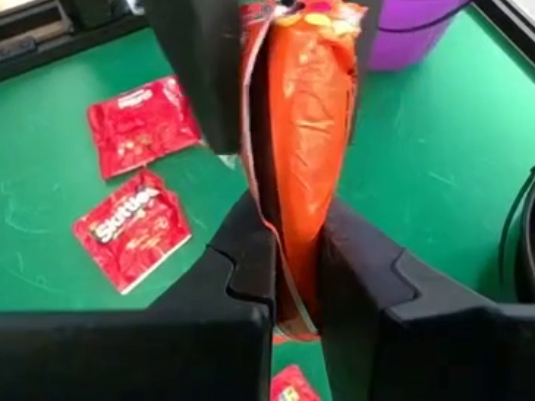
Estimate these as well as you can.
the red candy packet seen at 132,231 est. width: 0.08 m
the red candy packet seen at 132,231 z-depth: 0.37 m
